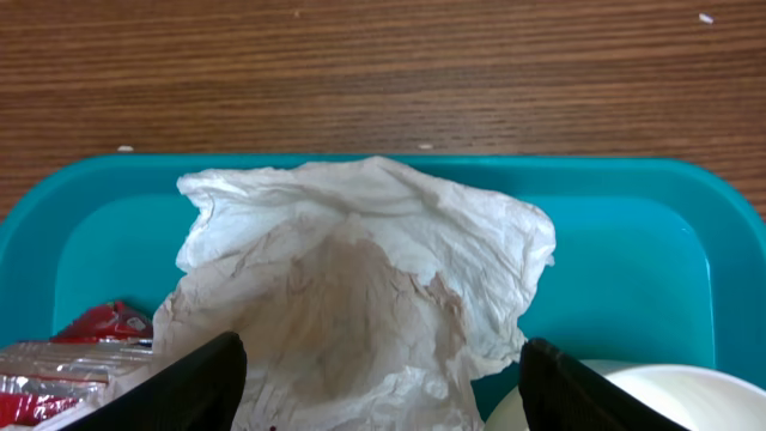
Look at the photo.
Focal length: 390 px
To sit at the horizontal centre of the frame, the teal tray near (652, 291) should move left.
Left/right direction to push the teal tray near (652, 291) to the white paper near (365, 263): left.
